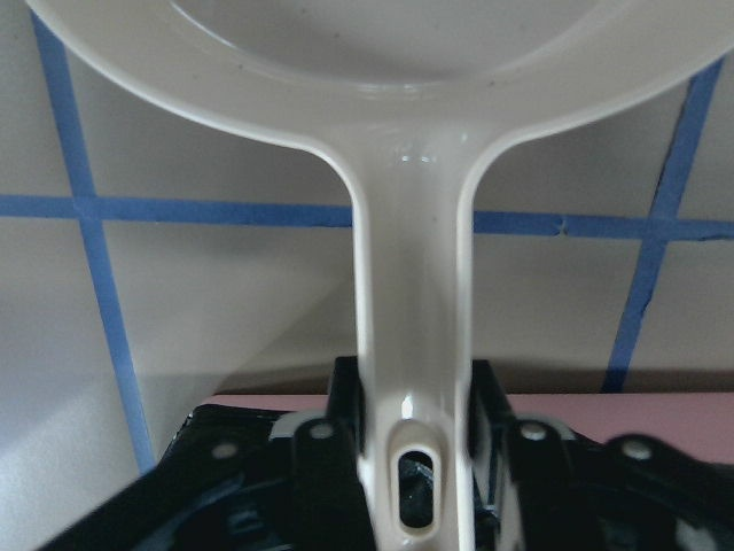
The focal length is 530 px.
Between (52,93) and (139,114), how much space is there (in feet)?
0.107

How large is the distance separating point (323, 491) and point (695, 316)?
0.205 metres

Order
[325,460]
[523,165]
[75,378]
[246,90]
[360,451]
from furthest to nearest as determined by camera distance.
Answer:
1. [75,378]
2. [523,165]
3. [246,90]
4. [360,451]
5. [325,460]

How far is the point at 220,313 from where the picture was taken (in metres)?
0.232

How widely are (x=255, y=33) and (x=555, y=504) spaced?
16.0cm

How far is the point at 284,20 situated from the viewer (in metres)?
0.172

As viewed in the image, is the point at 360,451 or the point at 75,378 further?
the point at 75,378

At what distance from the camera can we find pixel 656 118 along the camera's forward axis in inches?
7.78

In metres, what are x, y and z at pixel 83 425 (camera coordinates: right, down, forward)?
(-0.141, 0.074, 0.259)

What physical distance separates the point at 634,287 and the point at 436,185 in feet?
0.419

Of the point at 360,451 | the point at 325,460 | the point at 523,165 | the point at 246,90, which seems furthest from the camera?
the point at 523,165

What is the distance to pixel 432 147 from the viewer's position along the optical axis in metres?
0.143

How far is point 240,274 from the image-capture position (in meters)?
0.225

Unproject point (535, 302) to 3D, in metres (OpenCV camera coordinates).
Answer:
(0.070, 0.012, 0.227)

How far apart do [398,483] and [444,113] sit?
105 mm

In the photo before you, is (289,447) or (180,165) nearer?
(289,447)

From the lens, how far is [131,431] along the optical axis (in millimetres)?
261

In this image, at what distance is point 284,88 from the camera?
0.549 feet

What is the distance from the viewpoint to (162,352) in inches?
9.48

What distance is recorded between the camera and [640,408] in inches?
9.56

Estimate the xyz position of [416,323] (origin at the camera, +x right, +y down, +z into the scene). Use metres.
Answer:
(0.012, 0.014, 0.147)

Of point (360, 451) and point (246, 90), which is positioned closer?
point (360, 451)

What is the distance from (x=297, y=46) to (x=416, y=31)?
39mm
